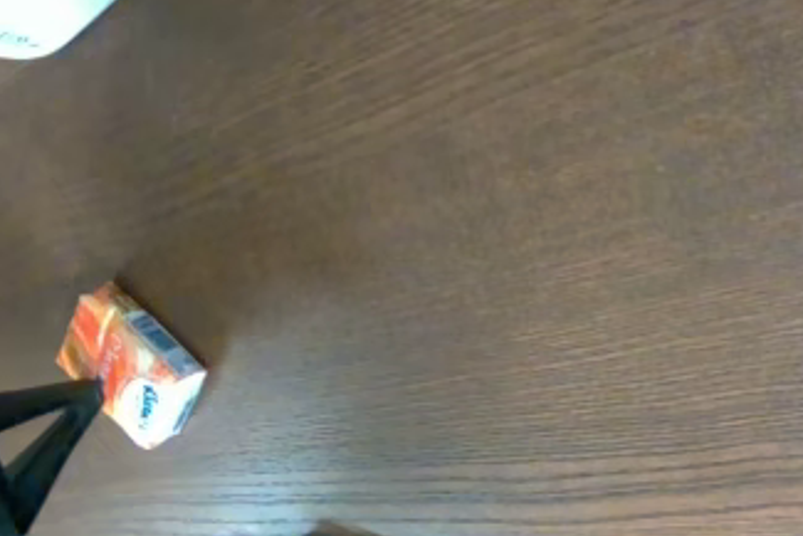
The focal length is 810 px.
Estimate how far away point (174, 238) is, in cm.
39.5
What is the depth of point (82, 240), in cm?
43.1
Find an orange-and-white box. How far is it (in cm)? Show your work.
Location: (119, 347)
Edge pixels: (77, 309), (184, 422)
Size in pixels = sqrt((184 - 77)^2 + (422 - 309)^2) = 156 px
True size: about 8.1 cm
Depth = focal length * true size / size in pixels = 810 * 8.1 / 156 = 42.1 cm
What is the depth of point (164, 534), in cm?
46.8
